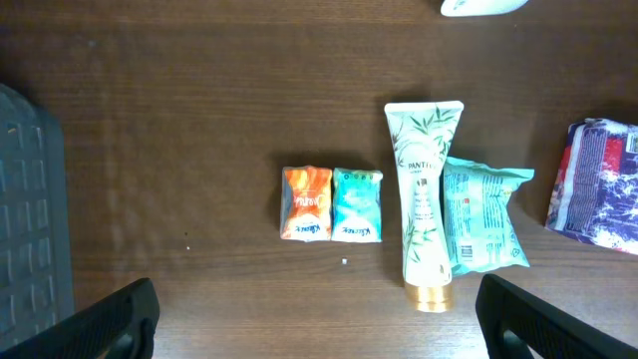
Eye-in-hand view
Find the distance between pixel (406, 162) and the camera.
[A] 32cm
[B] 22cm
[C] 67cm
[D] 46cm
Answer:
[A]
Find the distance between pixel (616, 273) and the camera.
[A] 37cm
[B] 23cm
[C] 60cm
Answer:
[A]
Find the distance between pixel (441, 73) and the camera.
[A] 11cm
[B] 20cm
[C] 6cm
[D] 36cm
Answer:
[D]
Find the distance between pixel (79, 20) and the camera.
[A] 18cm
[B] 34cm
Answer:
[B]
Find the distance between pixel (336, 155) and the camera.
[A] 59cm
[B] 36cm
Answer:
[B]
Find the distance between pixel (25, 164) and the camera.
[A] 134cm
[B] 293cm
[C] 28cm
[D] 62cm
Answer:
[C]
